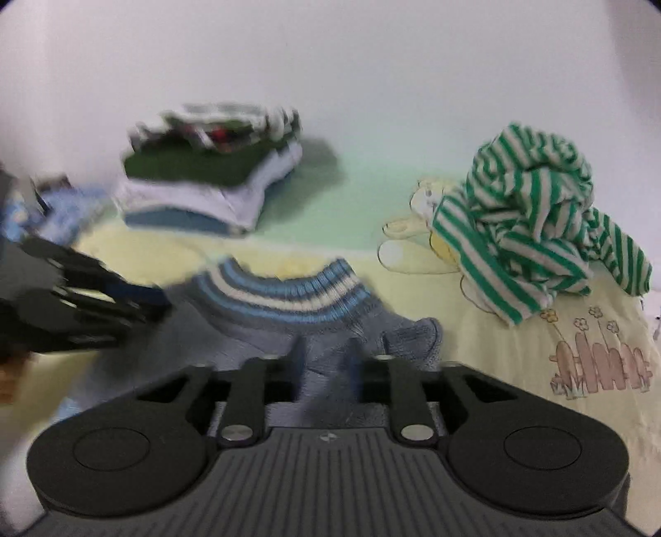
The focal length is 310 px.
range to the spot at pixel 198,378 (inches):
2.9
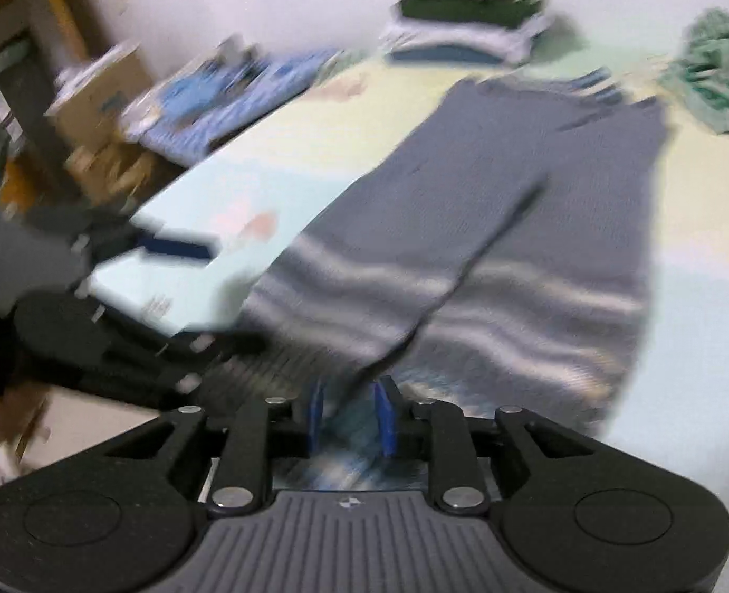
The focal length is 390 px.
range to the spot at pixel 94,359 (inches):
5.2
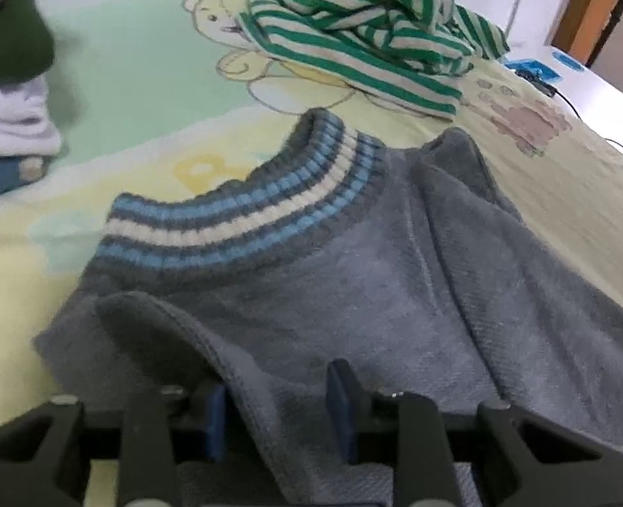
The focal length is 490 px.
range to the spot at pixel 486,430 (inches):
3.3
